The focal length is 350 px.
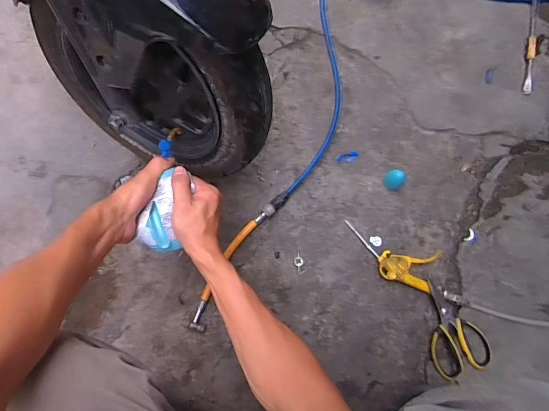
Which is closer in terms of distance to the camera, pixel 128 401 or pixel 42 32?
pixel 128 401

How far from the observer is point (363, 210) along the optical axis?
2.482 ft

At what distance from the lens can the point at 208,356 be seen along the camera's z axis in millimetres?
687

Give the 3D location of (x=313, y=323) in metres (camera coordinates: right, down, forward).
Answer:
(0.075, 0.234, 0.698)

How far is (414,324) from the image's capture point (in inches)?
27.69

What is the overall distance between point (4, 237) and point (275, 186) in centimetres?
59.7

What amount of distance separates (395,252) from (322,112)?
0.347m

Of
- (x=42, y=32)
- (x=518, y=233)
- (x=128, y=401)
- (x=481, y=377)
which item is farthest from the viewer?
(x=518, y=233)

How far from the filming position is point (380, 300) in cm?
70.8

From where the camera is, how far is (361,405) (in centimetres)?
66.2

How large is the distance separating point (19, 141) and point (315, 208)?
68.4 centimetres

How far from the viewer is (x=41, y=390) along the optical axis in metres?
0.305

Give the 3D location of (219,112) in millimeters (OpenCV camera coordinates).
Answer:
(-78, -131, 489)

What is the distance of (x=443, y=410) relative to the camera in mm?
344

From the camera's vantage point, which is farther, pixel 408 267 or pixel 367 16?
pixel 367 16

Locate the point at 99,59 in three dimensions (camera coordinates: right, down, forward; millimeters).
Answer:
(-214, -179, 410)

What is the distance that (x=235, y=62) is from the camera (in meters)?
0.418

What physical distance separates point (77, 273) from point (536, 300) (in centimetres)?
79.2

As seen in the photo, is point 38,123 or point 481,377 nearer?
point 481,377

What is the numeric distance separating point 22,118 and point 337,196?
0.738 metres

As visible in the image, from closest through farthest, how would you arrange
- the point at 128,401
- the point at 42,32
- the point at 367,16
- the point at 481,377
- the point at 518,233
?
the point at 128,401 → the point at 42,32 → the point at 481,377 → the point at 518,233 → the point at 367,16

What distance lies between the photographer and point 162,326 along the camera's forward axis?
2.285ft

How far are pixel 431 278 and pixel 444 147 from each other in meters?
0.288
